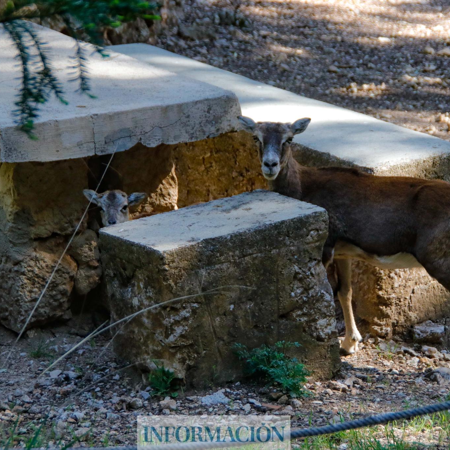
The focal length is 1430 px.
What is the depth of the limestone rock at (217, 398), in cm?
1000.8
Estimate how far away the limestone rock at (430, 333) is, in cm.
1279.7
